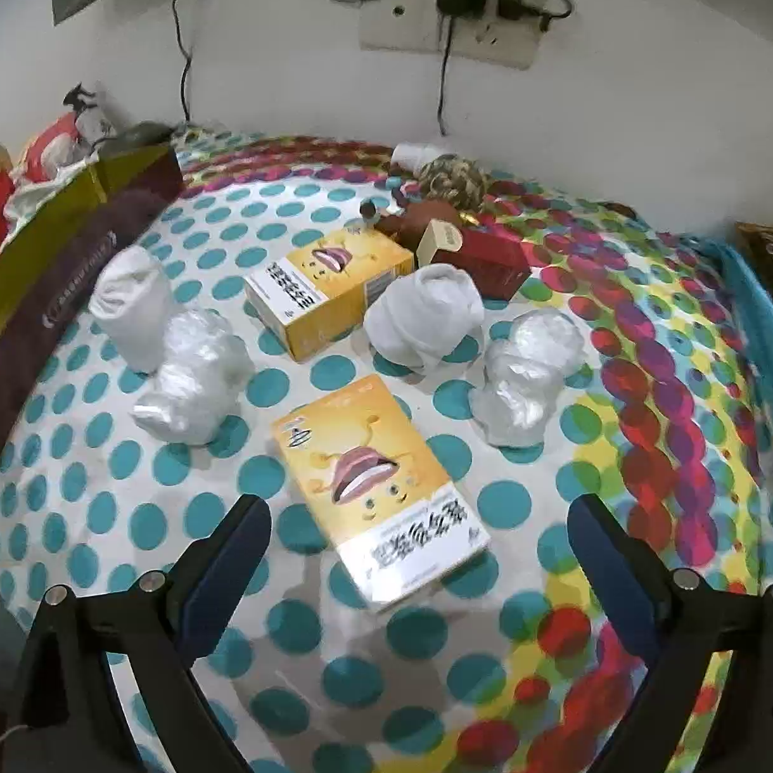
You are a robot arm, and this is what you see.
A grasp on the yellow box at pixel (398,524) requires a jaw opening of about 2 inches.
